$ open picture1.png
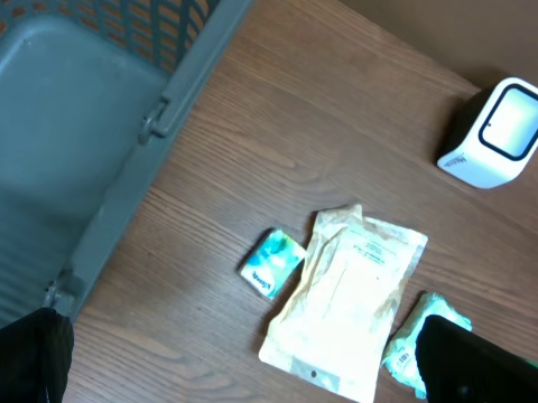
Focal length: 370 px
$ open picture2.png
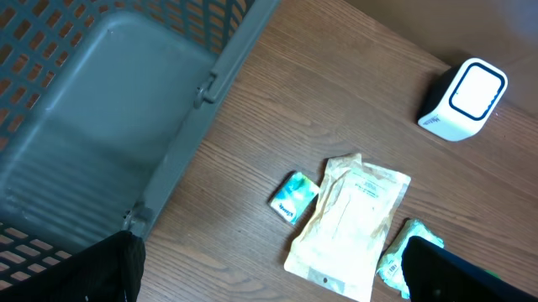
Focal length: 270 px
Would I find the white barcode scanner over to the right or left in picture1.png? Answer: Right.
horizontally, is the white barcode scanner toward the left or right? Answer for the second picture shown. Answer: Right.
